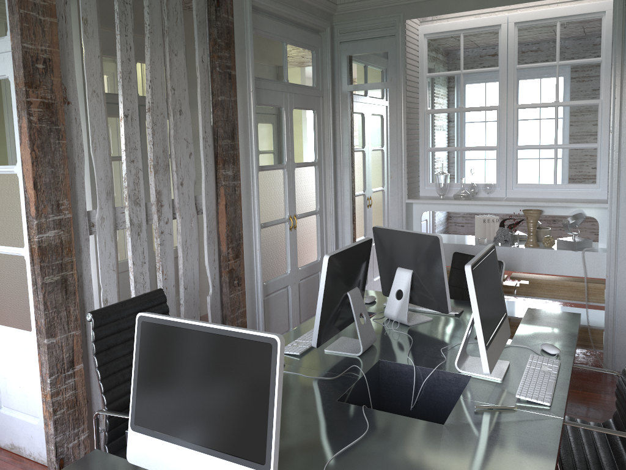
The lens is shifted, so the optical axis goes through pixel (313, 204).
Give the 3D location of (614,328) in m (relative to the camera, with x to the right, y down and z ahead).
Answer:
(2.16, 0.88, 3.87)

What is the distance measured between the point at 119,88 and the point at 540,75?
3.19 meters

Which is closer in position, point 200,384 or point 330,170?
point 200,384

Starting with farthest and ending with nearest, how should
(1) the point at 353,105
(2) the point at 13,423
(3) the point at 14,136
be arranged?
(1) the point at 353,105 > (2) the point at 13,423 > (3) the point at 14,136

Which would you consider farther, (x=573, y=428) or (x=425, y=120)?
(x=425, y=120)

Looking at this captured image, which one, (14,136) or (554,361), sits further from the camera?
(14,136)

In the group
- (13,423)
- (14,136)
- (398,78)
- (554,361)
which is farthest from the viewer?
(398,78)

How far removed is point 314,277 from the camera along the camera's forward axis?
4607 mm

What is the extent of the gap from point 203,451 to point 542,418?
1.15 meters

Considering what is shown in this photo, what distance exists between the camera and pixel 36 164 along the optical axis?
2.29m

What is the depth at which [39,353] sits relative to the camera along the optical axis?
2.38 meters

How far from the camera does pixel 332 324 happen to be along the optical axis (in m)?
2.39

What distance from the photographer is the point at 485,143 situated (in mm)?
4511

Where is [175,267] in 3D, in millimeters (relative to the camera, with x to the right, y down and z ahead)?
(-1341, 609, 5291)

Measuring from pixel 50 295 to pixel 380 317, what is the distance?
5.35ft

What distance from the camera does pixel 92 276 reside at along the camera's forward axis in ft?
14.3

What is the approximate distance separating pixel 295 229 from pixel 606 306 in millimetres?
2337

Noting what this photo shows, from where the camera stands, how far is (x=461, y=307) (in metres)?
3.09

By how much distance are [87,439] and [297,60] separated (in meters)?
2.98

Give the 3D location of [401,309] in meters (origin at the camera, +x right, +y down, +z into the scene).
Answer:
(0.46, 0.55, 2.82)

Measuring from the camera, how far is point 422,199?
14.6ft

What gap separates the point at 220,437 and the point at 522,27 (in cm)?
400

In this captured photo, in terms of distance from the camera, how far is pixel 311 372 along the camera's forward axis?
226cm
